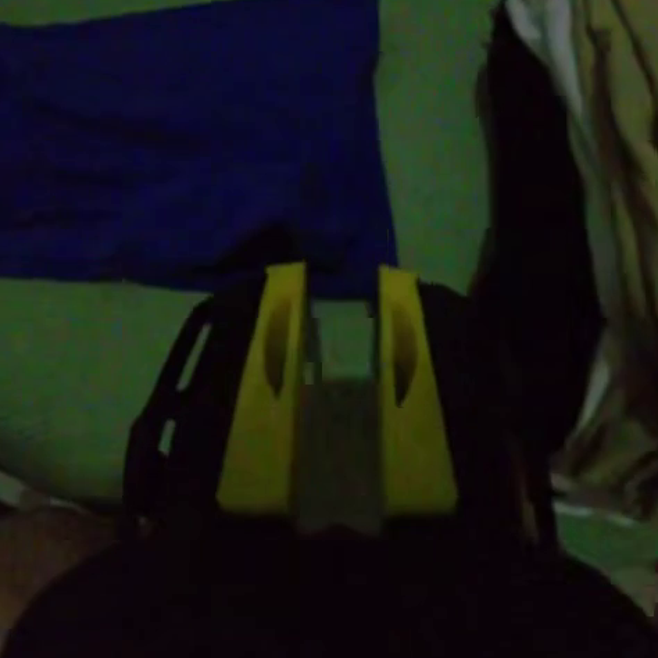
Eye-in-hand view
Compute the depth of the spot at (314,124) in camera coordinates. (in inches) 11.3 in
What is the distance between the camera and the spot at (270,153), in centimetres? 28.3 cm
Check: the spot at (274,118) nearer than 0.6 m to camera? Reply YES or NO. YES
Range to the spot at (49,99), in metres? 0.293 m
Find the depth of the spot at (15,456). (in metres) 0.244 m
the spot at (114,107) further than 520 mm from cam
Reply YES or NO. NO
